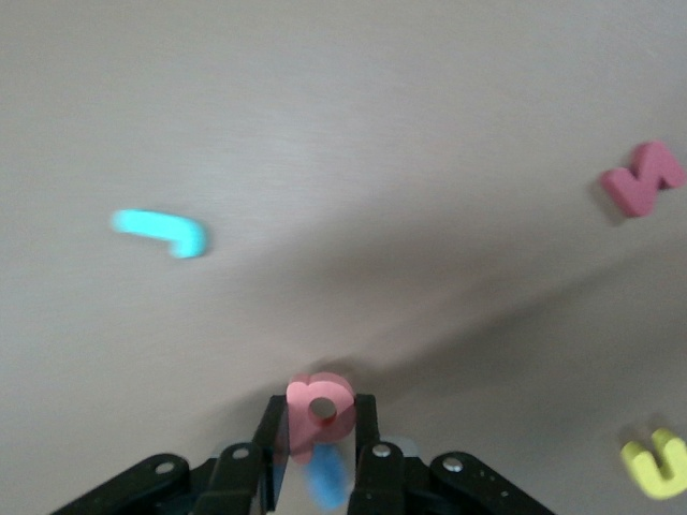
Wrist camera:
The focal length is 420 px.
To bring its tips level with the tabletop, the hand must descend 1.6 centimeters.
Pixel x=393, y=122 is 0.0 centimeters above the tabletop.
